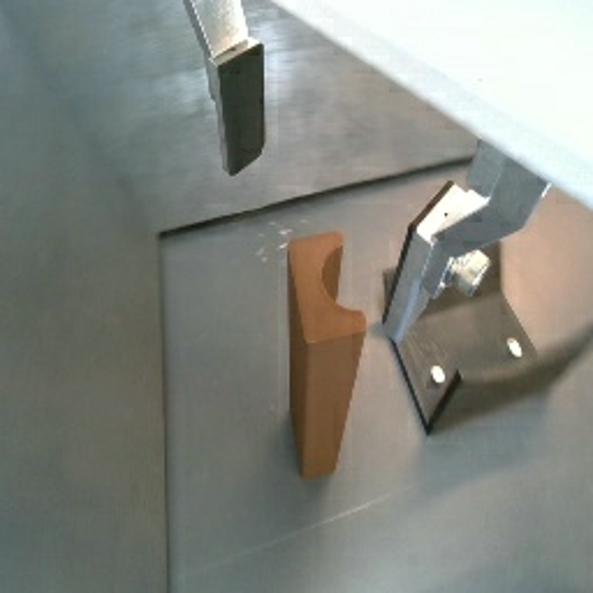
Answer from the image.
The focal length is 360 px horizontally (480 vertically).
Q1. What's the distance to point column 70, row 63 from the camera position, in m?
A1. 0.359 m

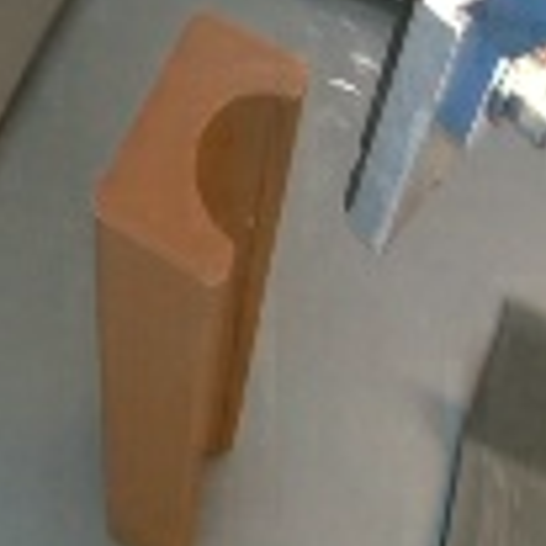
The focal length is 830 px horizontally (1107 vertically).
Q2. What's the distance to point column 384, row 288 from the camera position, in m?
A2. 0.342 m

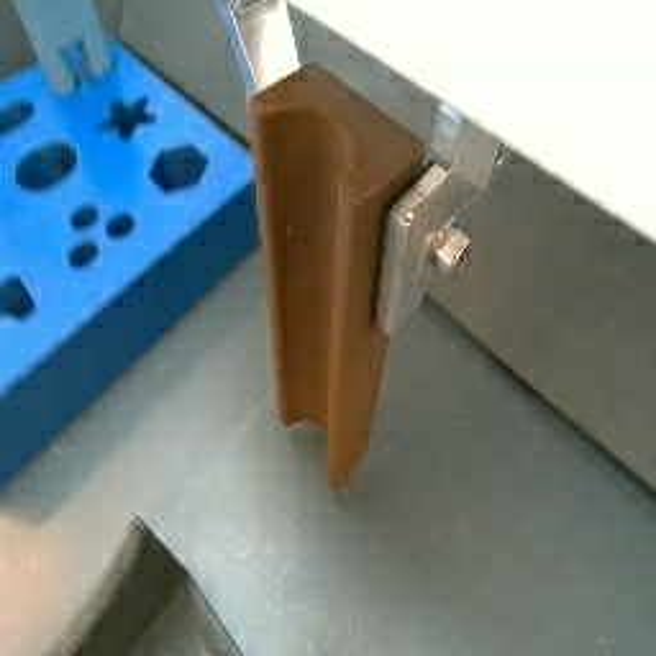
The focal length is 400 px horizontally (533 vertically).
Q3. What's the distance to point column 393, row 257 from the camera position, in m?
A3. 0.113 m

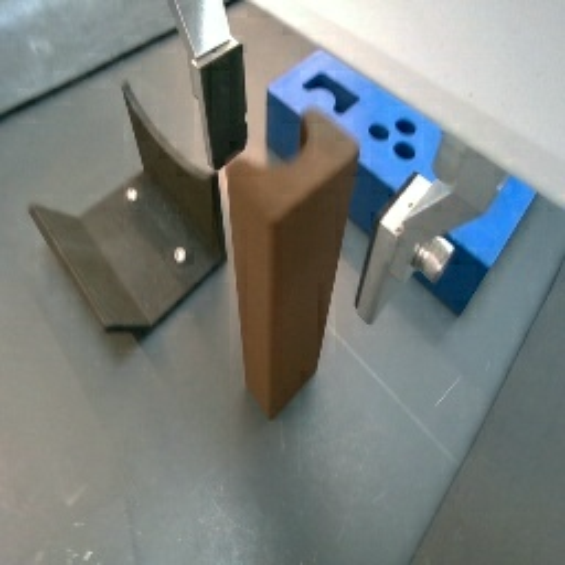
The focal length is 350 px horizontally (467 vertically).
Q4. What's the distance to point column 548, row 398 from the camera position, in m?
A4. 0.217 m

